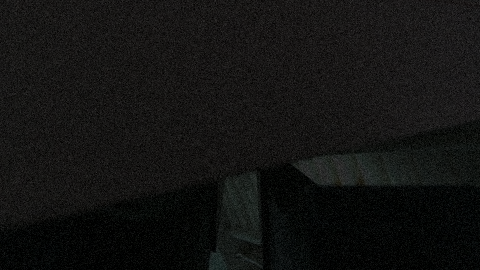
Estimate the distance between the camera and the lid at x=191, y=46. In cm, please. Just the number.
4.6

